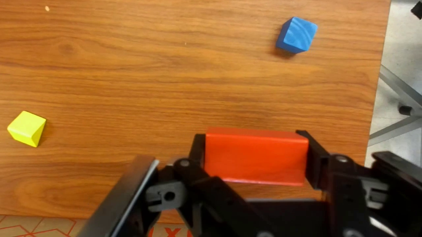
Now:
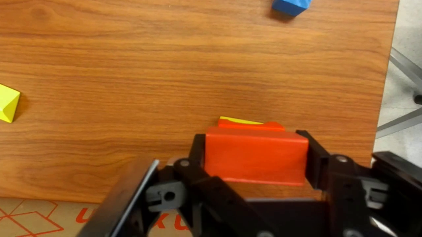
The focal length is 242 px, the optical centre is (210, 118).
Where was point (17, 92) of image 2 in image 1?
[44, 119]
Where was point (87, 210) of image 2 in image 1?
hidden
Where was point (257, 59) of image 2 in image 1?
[263, 90]
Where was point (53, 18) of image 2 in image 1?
[79, 53]
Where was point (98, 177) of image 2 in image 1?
hidden
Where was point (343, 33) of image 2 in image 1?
[337, 68]
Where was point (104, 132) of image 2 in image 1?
[123, 155]
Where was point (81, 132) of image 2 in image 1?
[102, 155]
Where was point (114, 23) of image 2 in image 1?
[135, 58]
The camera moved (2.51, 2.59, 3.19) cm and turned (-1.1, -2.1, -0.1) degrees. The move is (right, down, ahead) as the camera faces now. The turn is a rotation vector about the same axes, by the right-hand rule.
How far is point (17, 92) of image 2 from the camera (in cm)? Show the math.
In image 1: (44, 119)
Lens distortion: small
Corrected for the turn = (44, 119) rotated by (1.1, 2.1, 0.1) degrees = (57, 114)
Disparity in x = 57 − 17 = 40 px
Pixels from centre = 57 − 210 = -153 px
Depth = (focal length × move right − pixels from centre × move ahead) / disparity = (242 × 2.51 − (-153) × 3.19) / 40 = (607.42 − (-488.07)) / 40 = 1095.49 / 40 = 27.4 cm
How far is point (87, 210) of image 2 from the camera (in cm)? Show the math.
In image 1: hidden, so can't triangulate
Depth by eye ≈ 30.9 cm
